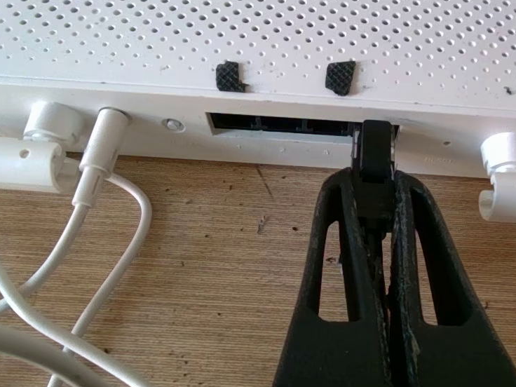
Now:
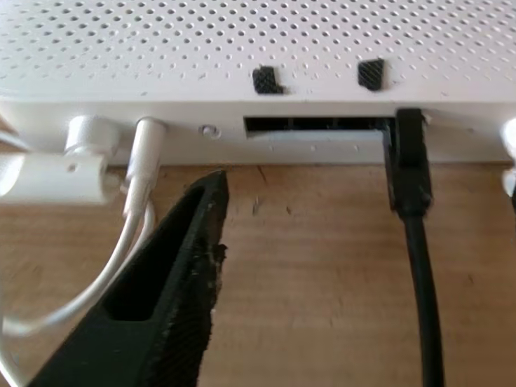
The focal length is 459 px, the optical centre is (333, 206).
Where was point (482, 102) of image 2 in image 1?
[457, 114]
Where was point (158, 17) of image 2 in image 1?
[129, 4]
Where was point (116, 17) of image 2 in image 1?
[87, 1]
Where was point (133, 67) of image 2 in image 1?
[96, 54]
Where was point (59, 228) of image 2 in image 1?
[21, 213]
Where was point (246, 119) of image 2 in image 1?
[210, 115]
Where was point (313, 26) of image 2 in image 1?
[287, 23]
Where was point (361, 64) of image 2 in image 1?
[331, 66]
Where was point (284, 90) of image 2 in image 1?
[246, 87]
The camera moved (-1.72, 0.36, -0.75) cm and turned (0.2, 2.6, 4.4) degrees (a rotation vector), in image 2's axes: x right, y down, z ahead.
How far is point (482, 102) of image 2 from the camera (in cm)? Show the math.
Same point in image 1: (457, 114)
Lens distortion: small
Without the rotation = (457, 114) rotated by (-0.2, -2.6, -4.4) degrees = (428, 108)
Disparity in x = 428 - 482 = -54 px
Pixels from centre = 428 - 333 = 95 px
Depth = (focal length * move right - pixels from centre * move ahead) / disparity = (459 * (-1.72) - 95 * (-0.75)) / (-54) = (-789.48 - (-71.25)) / (-54) = -718.23 / (-54) = 13.3 cm
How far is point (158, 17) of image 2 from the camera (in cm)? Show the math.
Same point in image 1: (129, 4)
Lens distortion: small
Without the rotation = (129, 4) rotated by (-0.2, -2.6, -4.4) degrees = (89, 19)
Disparity in x = 89 - 158 = -69 px
Pixels from centre = 89 - 333 = -244 px
Depth = (focal length * move right - pixels from centre * move ahead) / disparity = (459 * (-1.72) - (-244) * (-0.75)) / (-69) = (-789.48 - 183) / (-69) = -972.48 / (-69) = 14.1 cm
